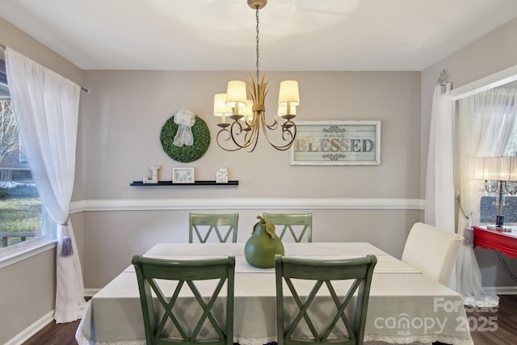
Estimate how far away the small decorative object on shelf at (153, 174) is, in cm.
309.0
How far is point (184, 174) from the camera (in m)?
3.121
